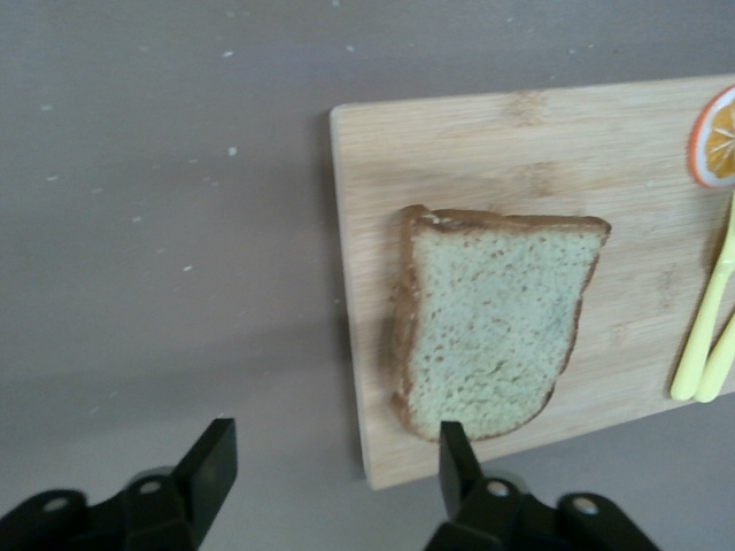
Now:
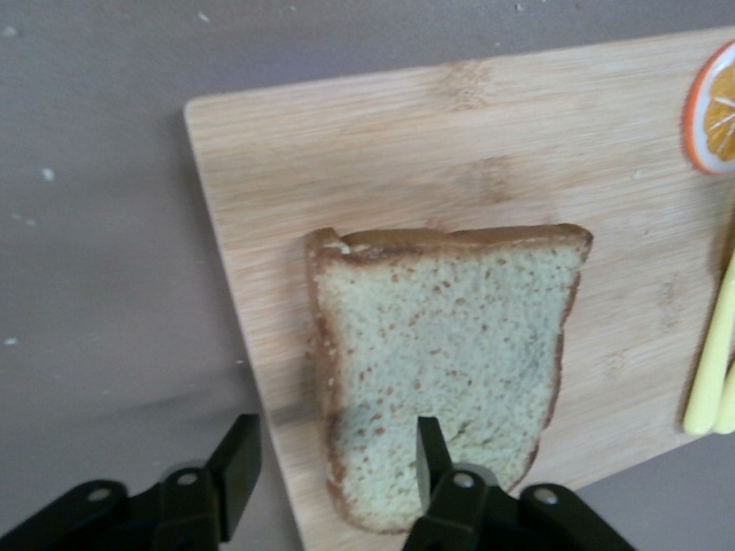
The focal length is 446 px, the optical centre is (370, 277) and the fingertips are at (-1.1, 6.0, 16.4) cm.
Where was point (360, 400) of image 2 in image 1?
[430, 333]
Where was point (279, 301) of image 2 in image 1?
[378, 255]
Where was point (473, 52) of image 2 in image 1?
[534, 82]
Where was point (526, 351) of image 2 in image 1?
[552, 310]
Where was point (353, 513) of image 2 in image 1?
[412, 421]
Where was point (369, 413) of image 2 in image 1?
[434, 344]
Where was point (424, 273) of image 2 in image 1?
[486, 243]
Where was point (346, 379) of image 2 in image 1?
[422, 316]
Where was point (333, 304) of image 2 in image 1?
[422, 259]
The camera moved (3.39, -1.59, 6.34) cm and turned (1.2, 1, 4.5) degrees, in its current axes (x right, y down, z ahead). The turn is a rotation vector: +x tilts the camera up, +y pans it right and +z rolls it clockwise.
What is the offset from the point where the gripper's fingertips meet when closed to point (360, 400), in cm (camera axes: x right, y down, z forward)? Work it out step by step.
In image 1: (430, 333)
Lens distortion: small
With the camera's turn undone = (430, 333) rotated by (-1.2, -1, -4.5) degrees = (427, 338)
Shift in x = 427 − 360 = 67 px
Pixels from centre = 427 − 370 = 57 px
Depth = (focal length × move right − pixels from centre × move ahead) / shift = (446 × 3.39 − 57 × 6.34) / 67 = (1511.94 − 361.38) / 67 = 1150.56 / 67 = 17.2 cm
Right of the camera = (x − centre x) × depth / focal length = (360 − 370) × 17.2 / 446 = -0.4 cm
Down from the camera = (y − centre y) × depth / focal length = (400 − 277) × 17.2 / 446 = 4.7 cm
From the fingertips = (right, down, depth) − fingertips = (-0.4, 4.7, 17.2) − (-1.1, 6.0, 16.4) = (0.7, -1.3, 0.8) cm
Between the fingers? maybe
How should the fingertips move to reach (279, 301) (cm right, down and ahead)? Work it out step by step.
In image 1: (378, 255)
Lens distortion: small
With the camera's turn undone = (378, 255) rotated by (-1.2, -1, -4.5) degrees = (369, 264)
Shift in x = 369 − 279 = 90 px
Pixels from centre = 369 − 370 = -1 px
Depth = (focal length × move right − pixels from centre × move ahead) / shift = (446 × 3.39 − (-1) × 6.34) / 90 = (1511.94 − (-6.34)) / 90 = 1518.28 / 90 = 16.9 cm
Right of the camera = (x − centre x) × depth / focal length = (279 − 370) × 16.9 / 446 = -3.4 cm
Down from the camera = (y − centre y) × depth / focal length = (301 − 277) × 16.9 / 446 = 0.9 cm
From the fingertips = (right, down, depth) − fingertips = (-3.4, 0.9, 16.9) − (-1.1, 6.0, 16.4) = (-2.3, -5.1, 0.5) cm
Between the fingers? no
